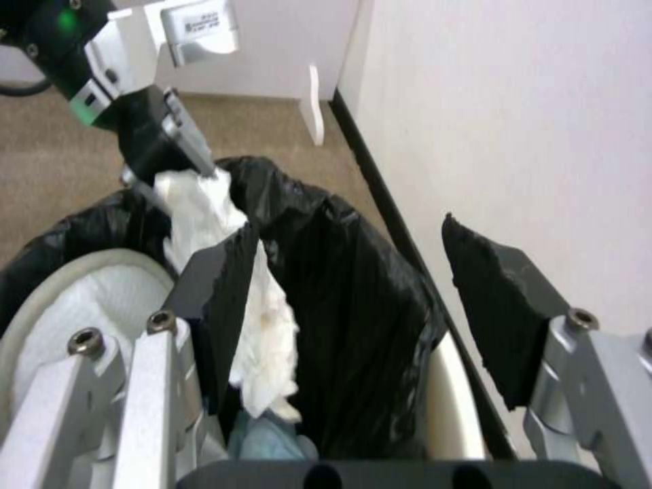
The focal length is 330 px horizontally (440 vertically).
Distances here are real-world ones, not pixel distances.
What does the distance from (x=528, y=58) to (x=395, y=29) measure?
33.8 centimetres

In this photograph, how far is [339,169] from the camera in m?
0.903

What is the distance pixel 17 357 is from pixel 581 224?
1.982 feet

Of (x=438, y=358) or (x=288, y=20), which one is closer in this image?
(x=438, y=358)

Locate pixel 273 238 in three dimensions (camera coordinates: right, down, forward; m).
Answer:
(-0.039, -0.003, 0.245)

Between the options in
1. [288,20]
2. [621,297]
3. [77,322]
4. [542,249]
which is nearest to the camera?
[77,322]

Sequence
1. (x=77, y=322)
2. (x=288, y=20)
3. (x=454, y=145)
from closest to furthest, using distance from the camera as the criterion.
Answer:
1. (x=77, y=322)
2. (x=454, y=145)
3. (x=288, y=20)

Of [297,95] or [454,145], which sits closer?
[454,145]

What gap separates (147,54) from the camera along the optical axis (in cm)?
19.1

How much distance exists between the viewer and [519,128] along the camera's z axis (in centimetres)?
53.4

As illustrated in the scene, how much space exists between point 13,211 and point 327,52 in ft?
2.415

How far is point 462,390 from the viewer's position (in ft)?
0.578

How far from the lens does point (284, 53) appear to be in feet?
2.858

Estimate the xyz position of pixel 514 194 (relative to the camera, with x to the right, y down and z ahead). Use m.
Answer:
(0.314, -0.063, 0.553)

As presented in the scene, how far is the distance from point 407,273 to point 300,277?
0.268 feet

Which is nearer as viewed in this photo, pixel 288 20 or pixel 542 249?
pixel 542 249

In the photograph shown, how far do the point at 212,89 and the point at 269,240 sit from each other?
0.710 metres

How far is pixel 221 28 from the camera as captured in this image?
0.203 metres

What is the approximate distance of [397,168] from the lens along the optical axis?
31.98 inches

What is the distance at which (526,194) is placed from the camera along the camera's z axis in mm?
536

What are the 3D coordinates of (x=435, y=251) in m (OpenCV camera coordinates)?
(0.237, 0.011, 0.728)

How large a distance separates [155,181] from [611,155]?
0.533 m

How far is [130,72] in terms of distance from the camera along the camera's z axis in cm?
18.3
